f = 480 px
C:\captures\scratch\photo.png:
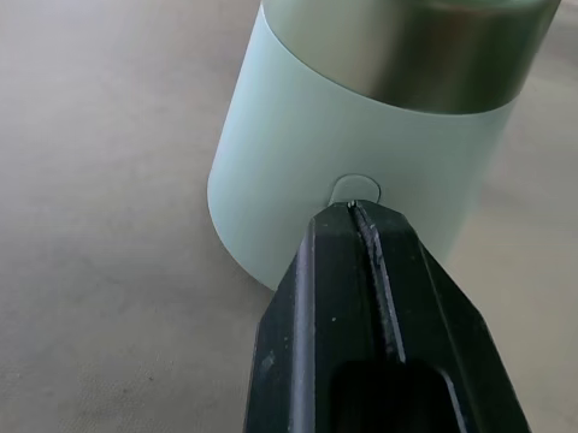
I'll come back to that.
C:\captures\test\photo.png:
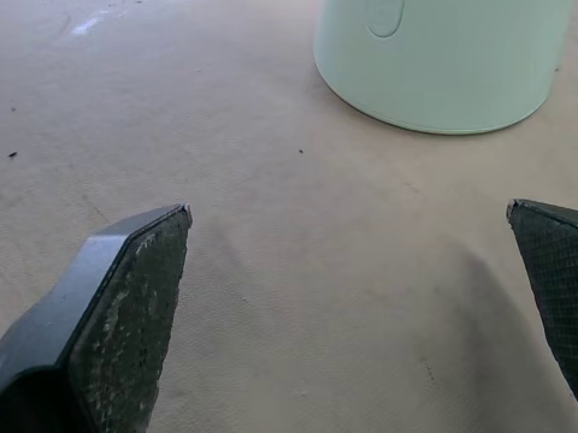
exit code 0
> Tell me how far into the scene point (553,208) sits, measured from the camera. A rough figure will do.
0.09 m.
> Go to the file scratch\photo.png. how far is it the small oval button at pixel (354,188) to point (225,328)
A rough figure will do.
0.05 m.
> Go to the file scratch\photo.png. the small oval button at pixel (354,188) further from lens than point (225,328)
Nope.
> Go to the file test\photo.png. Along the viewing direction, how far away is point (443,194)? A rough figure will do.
0.12 m.
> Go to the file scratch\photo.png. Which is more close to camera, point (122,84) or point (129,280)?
Point (129,280).
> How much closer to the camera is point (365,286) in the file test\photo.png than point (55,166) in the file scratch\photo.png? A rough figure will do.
0.05 m.
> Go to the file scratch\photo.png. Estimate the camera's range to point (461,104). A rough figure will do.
0.09 m.
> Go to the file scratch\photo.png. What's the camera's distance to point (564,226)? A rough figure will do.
0.16 m.
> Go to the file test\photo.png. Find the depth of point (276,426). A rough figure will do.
0.09 m.
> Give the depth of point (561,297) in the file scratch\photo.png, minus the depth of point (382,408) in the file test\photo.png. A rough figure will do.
0.05 m.
